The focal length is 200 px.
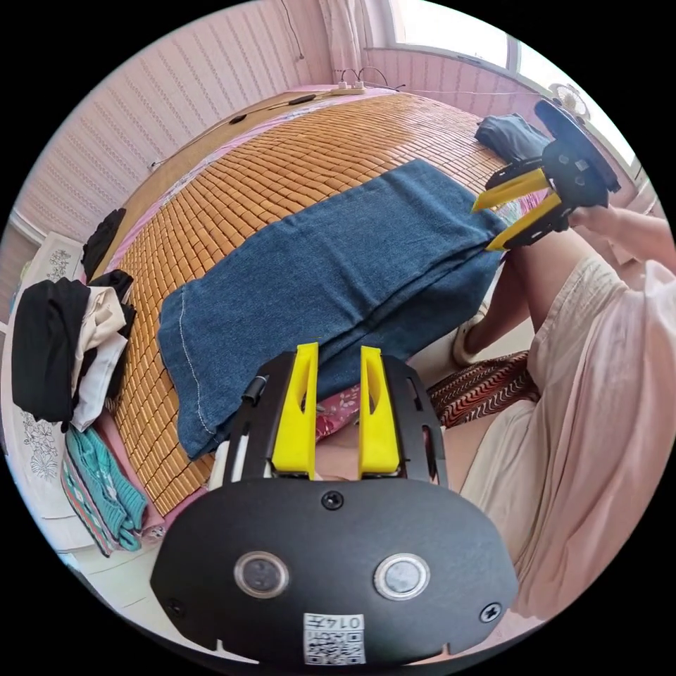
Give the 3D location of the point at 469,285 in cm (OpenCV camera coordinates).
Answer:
(24.0, -10.9, 31.1)

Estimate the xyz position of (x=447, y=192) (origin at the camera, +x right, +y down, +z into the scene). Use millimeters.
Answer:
(262, -368, 353)

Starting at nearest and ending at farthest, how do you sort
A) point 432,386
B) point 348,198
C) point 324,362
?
point 324,362 < point 348,198 < point 432,386

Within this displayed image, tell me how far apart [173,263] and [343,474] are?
0.692 meters

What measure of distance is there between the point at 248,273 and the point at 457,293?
39.6 cm

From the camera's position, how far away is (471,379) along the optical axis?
2.045 ft

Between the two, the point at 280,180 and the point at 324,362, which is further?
the point at 280,180

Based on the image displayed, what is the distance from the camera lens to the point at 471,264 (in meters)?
0.318

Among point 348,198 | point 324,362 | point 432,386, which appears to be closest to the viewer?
point 324,362

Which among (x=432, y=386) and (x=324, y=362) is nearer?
(x=324, y=362)

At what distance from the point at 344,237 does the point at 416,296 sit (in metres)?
0.179

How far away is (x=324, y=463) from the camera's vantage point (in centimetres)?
31.7

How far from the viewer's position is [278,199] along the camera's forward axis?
44.0cm

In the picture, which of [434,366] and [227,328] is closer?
[227,328]

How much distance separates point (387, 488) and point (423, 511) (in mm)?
13

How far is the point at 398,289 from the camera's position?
0.310m

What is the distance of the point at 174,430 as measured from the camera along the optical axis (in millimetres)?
330

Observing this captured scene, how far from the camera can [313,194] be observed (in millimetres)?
420

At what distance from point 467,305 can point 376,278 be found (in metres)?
0.180

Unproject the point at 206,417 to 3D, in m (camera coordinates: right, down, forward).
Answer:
(-0.230, 0.126, 0.283)

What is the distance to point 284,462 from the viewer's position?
6.1cm

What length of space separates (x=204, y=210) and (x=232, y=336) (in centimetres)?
53.2

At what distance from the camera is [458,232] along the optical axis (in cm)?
32.7
